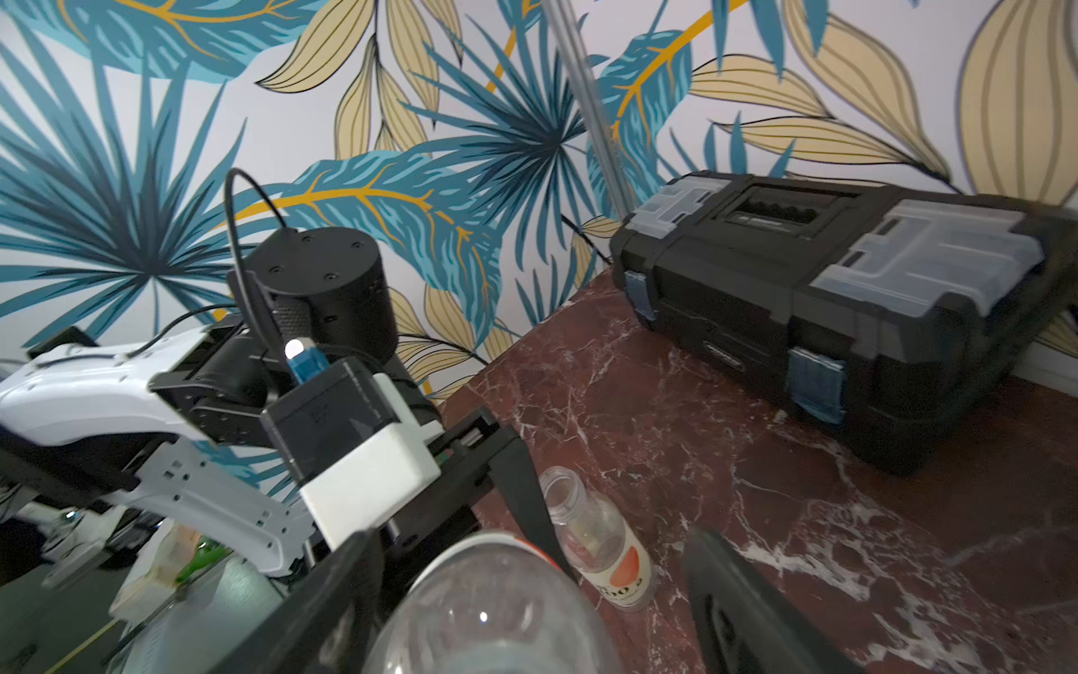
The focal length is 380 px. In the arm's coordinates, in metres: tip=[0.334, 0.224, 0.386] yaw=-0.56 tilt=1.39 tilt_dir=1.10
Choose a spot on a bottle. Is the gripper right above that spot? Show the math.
Bottle: at (601, 543)
Spot straight below the gripper: below the image
Error right in the image ~ -0.043 m
Error up in the image ~ 0.111 m
Image right, in the arm's axes = (cos(yaw), sin(yaw)) = (cos(-0.56), sin(-0.56)) = (0.847, -0.531)
Image up, in the arm's axes = (-sin(yaw), cos(yaw)) = (0.531, 0.847)
Move = error right * image right + error up * image up = -0.043 * (0.847, -0.531) + 0.111 * (0.531, 0.847) = (0.023, 0.117) m
Target = tip + move = (0.334, 0.224) + (0.023, 0.117) = (0.357, 0.341) m
Distance to move = sqrt(0.023**2 + 0.117**2) = 0.119 m
Lined up (within 0.02 m)? 0.119 >= 0.02, so no
